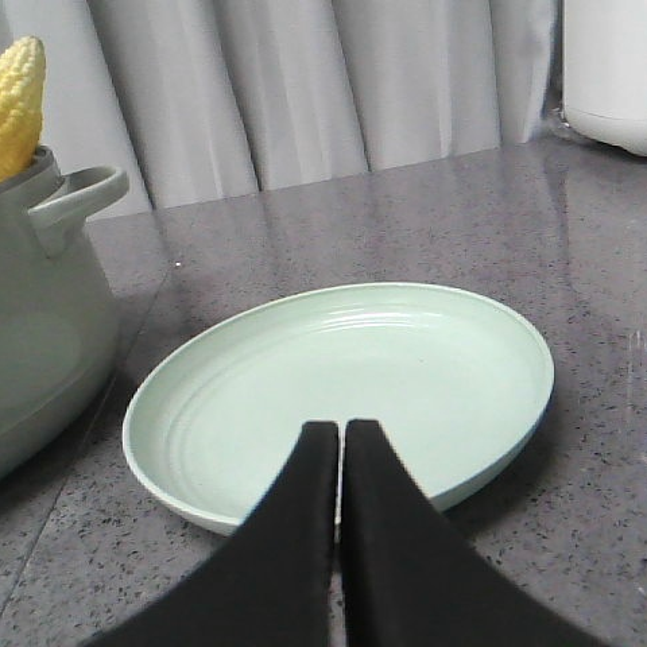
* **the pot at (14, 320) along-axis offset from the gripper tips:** 7 in
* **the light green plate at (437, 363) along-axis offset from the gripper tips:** 8 in
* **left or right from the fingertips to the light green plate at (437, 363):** right
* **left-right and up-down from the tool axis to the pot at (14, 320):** left: 6 in, down: 2 in
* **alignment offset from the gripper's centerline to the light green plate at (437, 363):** right: 2 in, down: 3 in
